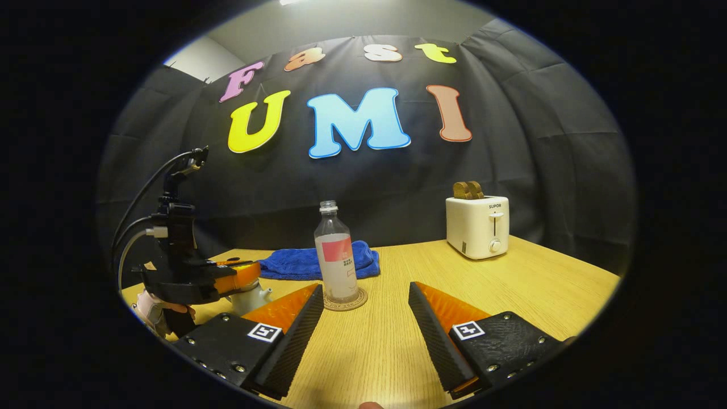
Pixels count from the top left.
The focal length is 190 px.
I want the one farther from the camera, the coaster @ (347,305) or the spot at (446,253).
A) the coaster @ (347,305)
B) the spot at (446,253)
B)
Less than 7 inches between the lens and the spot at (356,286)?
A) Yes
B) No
B)
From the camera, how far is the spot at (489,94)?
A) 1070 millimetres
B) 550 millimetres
B)
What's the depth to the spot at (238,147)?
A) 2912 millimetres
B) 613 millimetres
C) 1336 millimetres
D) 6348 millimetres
B)
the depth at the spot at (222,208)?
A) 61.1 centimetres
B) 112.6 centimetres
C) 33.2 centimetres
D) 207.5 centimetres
A)
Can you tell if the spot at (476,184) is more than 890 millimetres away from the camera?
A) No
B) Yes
A)
